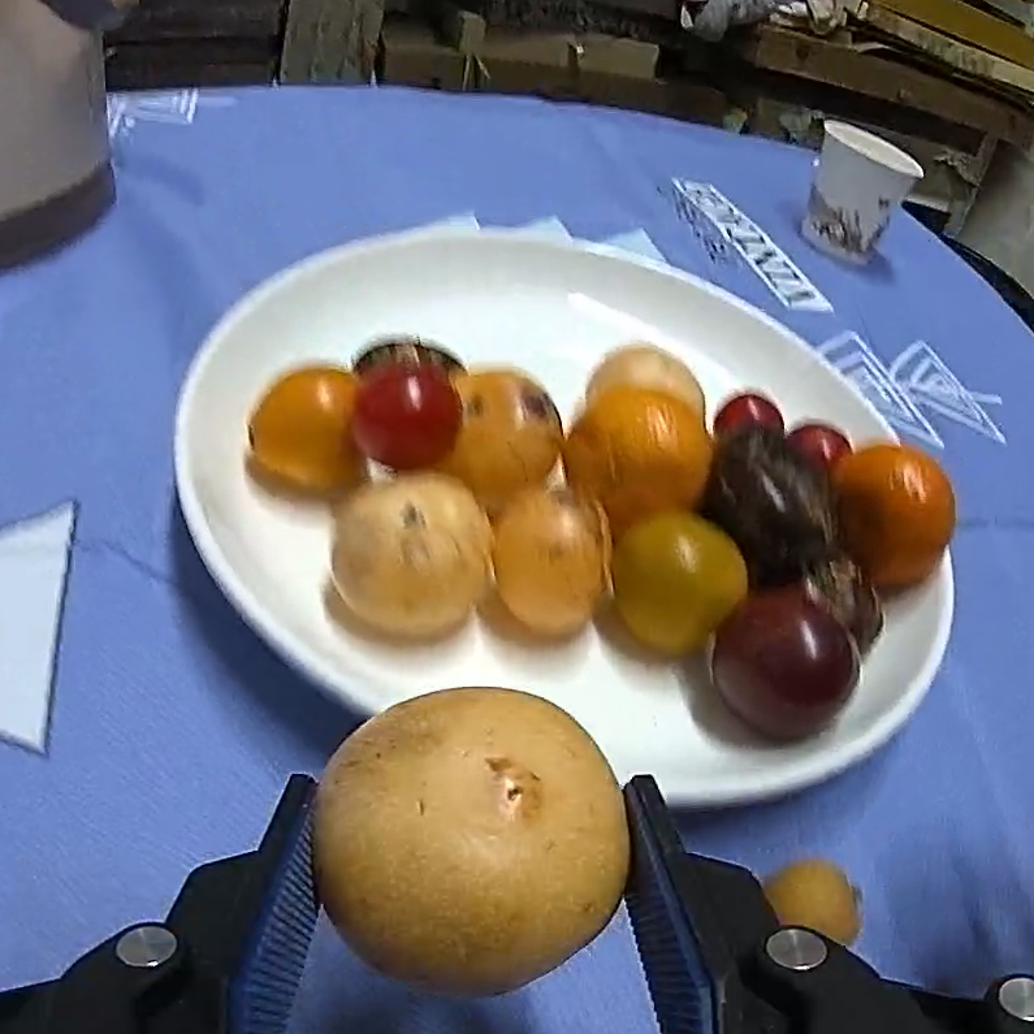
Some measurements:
would the red tomato @ 409,414 be more than 5 centimetres across
(Y/N)
N
What distance separates the white plate @ 503,297 from the paper cup @ 857,180? Give it in cm. Leave out the unit.
29.4
Which would the camera see as farther away: the paper cup @ 857,180 or the white plate @ 503,297?
paper cup
The small yellow-brown fruit @ 467,820 — how wide is it in reality? Give it in cm. Leave out the unit.
4.2
